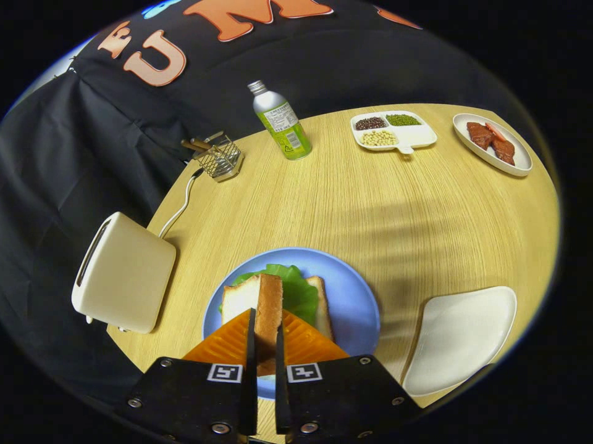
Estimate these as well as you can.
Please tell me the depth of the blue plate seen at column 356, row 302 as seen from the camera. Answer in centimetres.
17.8 cm
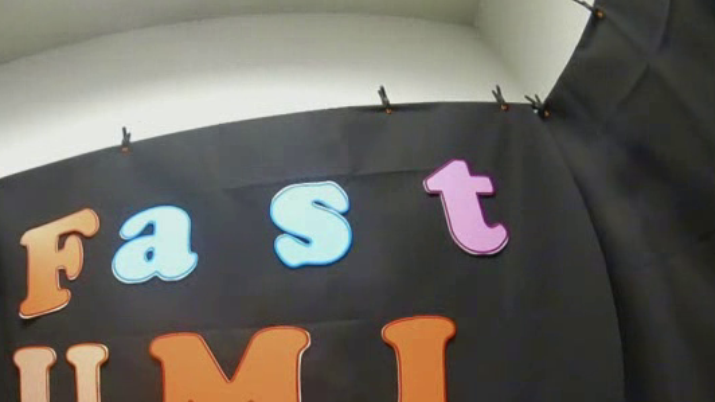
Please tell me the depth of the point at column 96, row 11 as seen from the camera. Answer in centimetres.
243.3 cm
